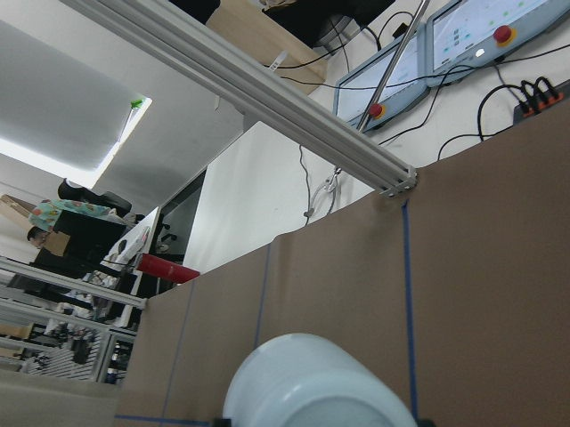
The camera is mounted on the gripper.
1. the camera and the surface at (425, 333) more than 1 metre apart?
no
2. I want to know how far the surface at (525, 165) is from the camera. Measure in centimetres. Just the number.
54.5
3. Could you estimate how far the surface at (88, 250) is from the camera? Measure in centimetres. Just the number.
228.5
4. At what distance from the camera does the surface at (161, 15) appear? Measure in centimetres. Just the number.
45.9
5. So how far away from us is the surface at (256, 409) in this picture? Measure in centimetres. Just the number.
13.9
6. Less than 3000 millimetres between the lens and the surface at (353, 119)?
yes
